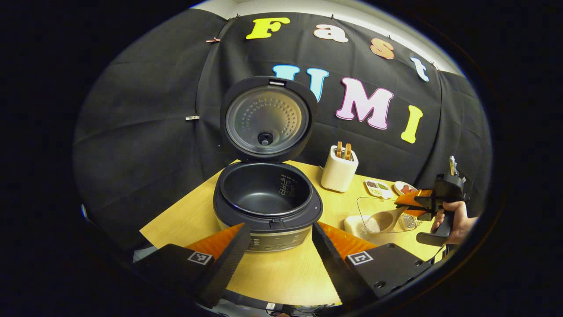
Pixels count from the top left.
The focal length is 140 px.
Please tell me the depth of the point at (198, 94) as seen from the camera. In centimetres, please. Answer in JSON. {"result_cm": 71.4}
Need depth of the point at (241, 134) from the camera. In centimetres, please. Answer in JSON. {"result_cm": 34.6}
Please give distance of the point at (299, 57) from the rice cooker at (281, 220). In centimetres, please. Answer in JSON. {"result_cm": 91.9}
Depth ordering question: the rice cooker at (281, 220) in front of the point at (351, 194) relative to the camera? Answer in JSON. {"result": true}
